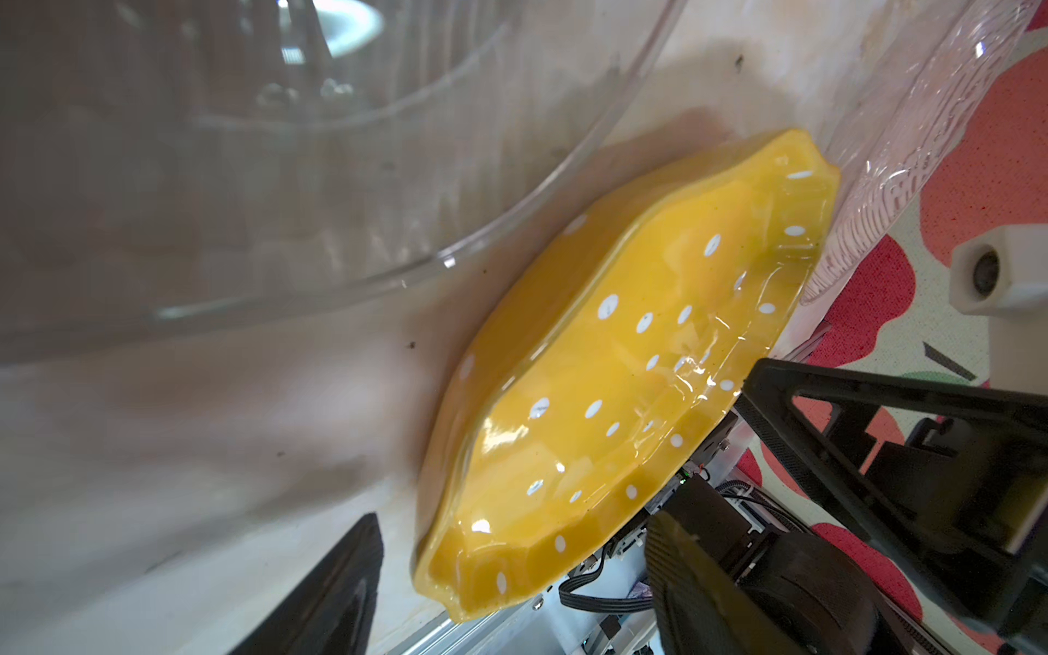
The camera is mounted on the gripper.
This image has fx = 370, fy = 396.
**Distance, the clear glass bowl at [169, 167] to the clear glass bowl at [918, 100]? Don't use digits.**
three hundred thirty millimetres

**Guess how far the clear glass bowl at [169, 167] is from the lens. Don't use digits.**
forty-seven millimetres

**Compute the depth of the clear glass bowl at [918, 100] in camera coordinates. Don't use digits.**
two hundred six millimetres

